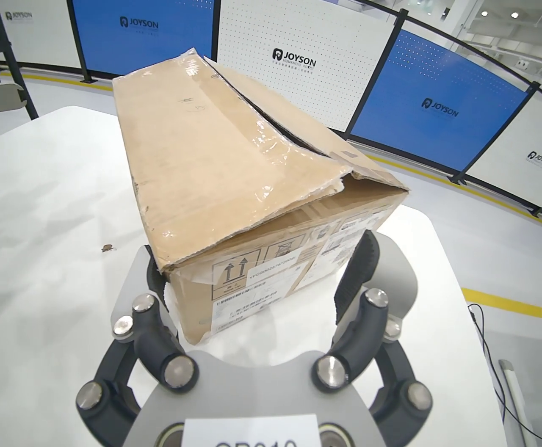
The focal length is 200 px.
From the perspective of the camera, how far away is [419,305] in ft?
1.035

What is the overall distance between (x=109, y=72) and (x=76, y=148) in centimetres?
253.5

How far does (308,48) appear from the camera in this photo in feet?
5.679

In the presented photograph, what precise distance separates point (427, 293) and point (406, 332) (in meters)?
0.096

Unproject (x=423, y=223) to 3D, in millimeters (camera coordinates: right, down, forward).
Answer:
(380, -4, 460)

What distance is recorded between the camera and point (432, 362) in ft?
0.850

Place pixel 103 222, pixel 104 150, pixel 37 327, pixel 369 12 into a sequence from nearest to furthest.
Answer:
1. pixel 37 327
2. pixel 103 222
3. pixel 104 150
4. pixel 369 12

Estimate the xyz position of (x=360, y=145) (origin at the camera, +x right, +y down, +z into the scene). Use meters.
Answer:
(1.101, -0.878, 2.200)

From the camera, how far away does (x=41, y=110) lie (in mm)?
1566

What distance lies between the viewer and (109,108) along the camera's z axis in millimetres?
1763

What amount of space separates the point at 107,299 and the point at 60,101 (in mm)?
2491

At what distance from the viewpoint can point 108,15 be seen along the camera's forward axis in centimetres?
167.3

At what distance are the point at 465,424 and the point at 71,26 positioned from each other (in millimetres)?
3403

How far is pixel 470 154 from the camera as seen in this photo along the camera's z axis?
205.5 centimetres

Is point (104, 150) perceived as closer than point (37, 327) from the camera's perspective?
No

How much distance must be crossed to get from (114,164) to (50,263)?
22.0 cm

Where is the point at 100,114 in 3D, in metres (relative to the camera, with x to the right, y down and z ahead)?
(-0.418, -0.291, 0.516)

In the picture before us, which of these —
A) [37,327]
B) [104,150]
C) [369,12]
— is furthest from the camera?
[369,12]

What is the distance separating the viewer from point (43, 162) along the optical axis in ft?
1.217

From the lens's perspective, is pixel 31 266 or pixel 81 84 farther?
pixel 81 84

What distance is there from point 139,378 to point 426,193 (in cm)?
238.3

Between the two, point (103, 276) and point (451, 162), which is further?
point (451, 162)

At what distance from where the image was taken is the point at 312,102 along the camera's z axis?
80.14 inches
